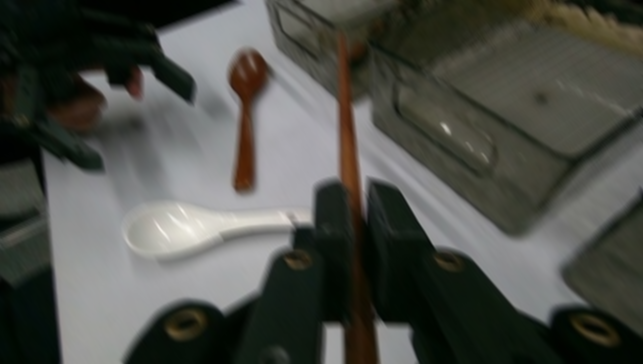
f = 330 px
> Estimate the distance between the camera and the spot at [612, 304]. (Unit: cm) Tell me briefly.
About 16.4 centimeters from the camera.
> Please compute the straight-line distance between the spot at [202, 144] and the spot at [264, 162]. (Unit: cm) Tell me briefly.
approx 7.0 centimeters
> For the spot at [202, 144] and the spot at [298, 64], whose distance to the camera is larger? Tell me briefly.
The spot at [298, 64] is further away.
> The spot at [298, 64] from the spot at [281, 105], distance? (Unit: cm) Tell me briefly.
6.2 centimeters
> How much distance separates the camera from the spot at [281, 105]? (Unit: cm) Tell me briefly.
It's about 32.3 centimeters away.
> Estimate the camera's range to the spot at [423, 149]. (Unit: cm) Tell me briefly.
About 23.8 centimeters from the camera.
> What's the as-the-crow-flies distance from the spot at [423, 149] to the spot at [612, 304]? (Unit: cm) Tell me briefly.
13.3 centimeters or so.
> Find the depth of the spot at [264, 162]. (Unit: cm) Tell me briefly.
Roughly 27.8 centimeters.
